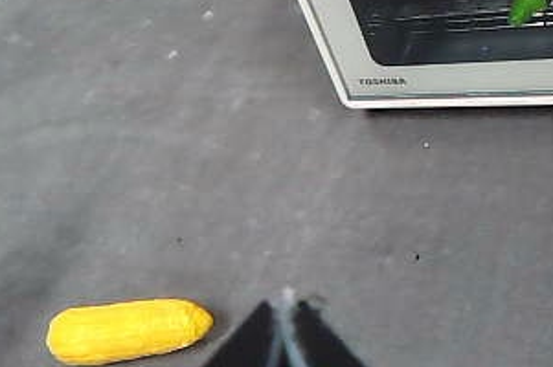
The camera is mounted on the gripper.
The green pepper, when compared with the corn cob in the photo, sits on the right.
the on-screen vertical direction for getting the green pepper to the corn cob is down
